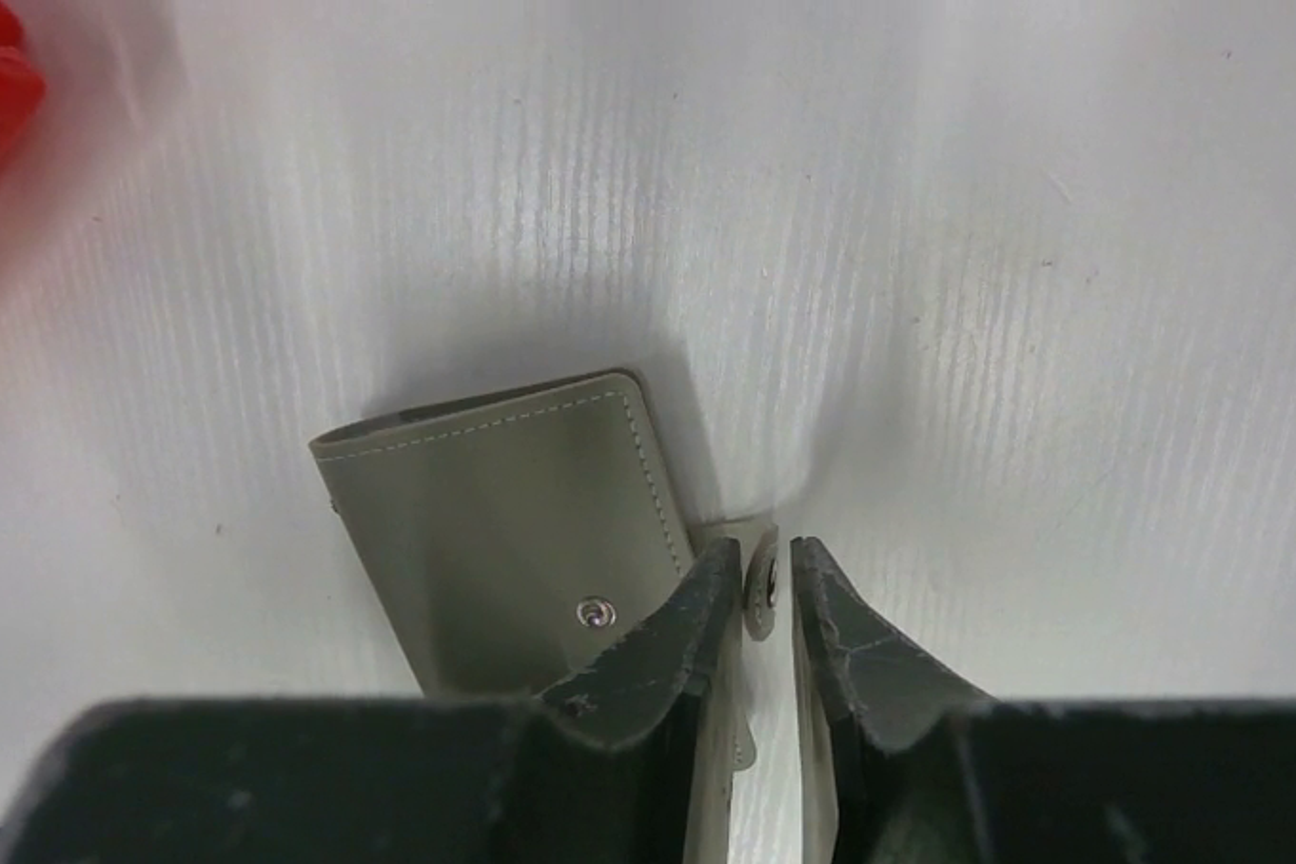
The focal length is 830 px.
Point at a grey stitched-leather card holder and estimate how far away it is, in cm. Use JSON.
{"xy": [499, 490], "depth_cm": 17.7}
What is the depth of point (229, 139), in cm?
17.4
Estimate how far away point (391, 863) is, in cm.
3.0
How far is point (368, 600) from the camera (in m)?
0.210
